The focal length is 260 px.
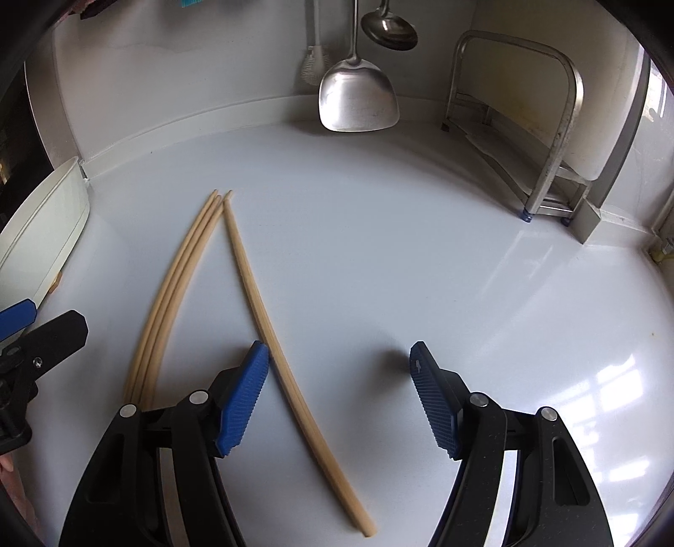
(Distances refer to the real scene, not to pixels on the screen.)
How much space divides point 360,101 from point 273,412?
0.991ft

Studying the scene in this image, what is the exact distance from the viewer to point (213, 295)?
0.471ft

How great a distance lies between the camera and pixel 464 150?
27.1cm

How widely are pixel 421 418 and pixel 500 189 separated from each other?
9.28 inches

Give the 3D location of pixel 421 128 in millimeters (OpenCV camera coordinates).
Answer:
(117, -224, 306)

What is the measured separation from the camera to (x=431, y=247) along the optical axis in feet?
0.543

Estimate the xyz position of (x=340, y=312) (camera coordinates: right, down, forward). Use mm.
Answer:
(1, 14, 137)

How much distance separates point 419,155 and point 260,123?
0.761ft

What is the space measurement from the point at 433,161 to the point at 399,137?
6.8 cm

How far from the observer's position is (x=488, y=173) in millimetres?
237

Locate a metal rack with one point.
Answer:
(544, 139)

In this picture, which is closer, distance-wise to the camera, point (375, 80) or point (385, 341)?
point (385, 341)

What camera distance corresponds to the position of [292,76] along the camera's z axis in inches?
10.57

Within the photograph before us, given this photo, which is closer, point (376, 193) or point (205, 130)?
point (376, 193)

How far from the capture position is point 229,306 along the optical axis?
5.47 inches

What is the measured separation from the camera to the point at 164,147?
305mm

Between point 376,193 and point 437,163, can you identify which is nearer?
point 376,193

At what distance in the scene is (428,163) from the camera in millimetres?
239
